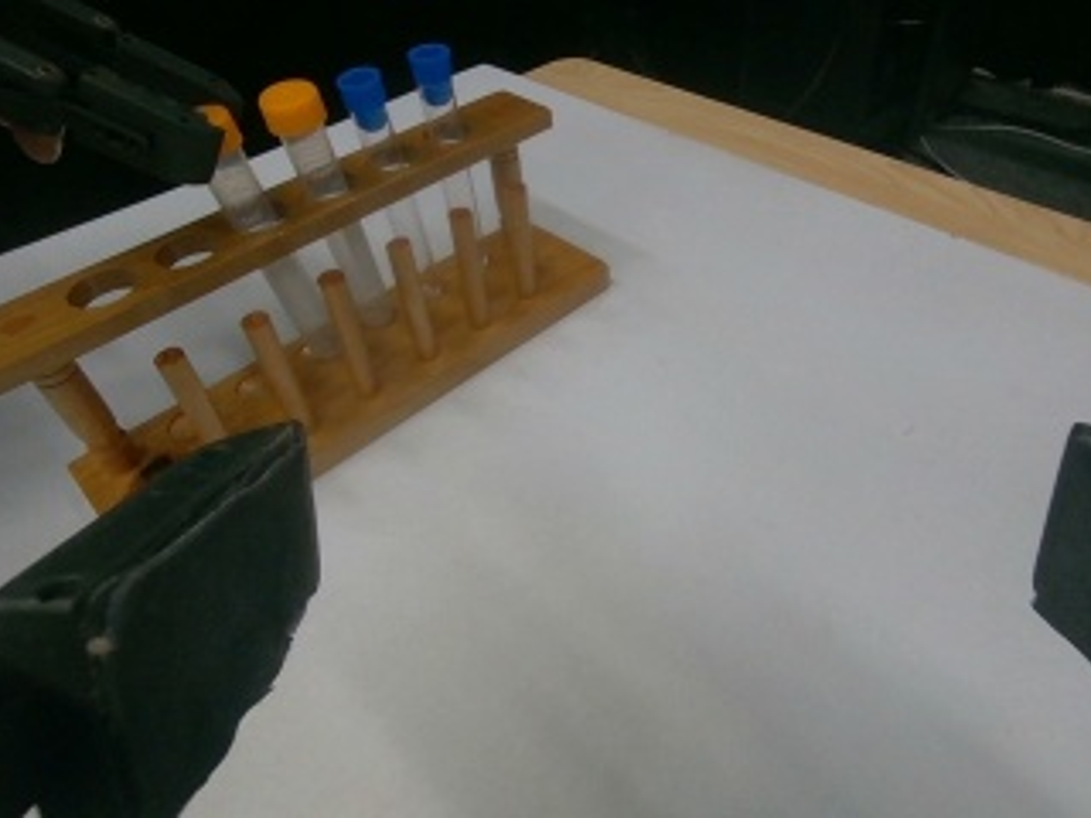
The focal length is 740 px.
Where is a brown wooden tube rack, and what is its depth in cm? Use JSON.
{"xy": [516, 277], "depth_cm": 34.8}
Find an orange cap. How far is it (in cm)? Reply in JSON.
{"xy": [291, 103], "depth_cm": 25.7}
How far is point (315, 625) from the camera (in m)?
0.251
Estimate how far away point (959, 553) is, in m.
0.259
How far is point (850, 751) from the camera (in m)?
0.214
